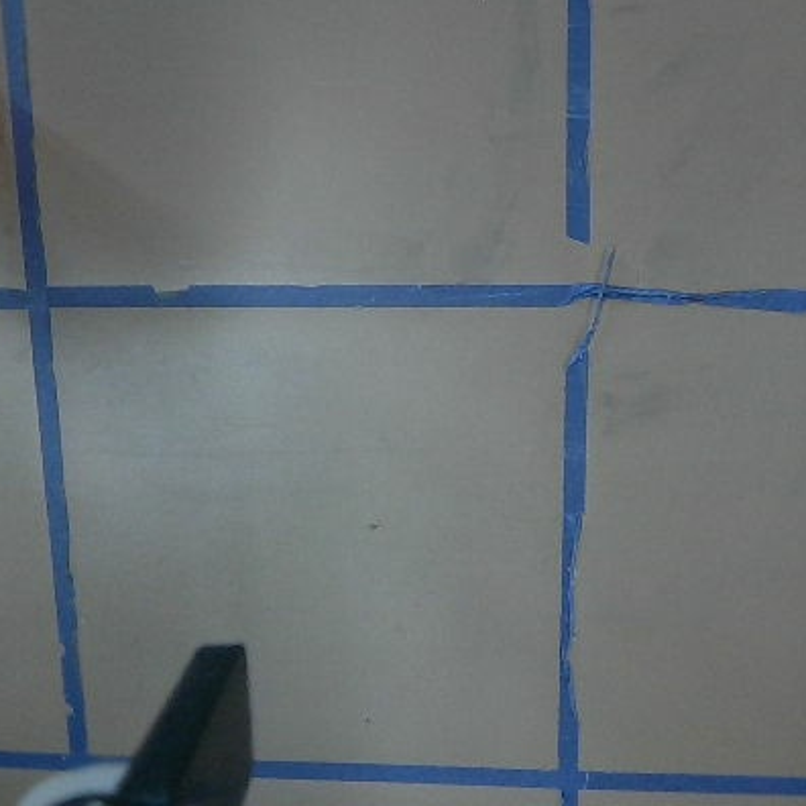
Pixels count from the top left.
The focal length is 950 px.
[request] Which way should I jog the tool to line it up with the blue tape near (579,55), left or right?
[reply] Right
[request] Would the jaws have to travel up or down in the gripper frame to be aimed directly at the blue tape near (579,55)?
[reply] Up
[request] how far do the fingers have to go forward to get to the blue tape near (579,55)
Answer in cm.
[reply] 24.9 centimetres
